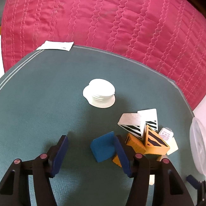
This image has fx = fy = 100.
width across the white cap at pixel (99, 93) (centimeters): 6
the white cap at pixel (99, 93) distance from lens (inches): 6
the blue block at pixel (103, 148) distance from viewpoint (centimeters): 11
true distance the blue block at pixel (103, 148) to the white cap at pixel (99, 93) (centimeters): 9
